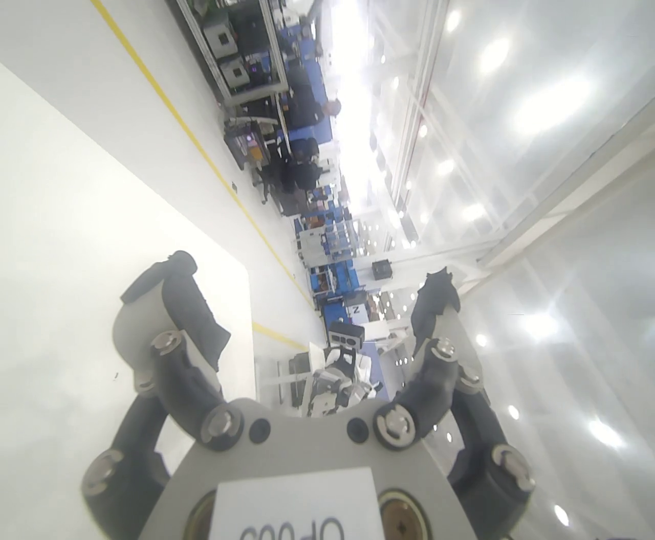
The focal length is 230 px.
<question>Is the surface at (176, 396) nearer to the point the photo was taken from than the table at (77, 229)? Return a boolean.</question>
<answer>true</answer>
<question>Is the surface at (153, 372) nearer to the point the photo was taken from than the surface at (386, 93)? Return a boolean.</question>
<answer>true</answer>
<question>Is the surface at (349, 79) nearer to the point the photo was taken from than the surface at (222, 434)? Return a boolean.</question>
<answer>false</answer>
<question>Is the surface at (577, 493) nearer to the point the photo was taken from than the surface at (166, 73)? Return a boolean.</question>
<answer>false</answer>
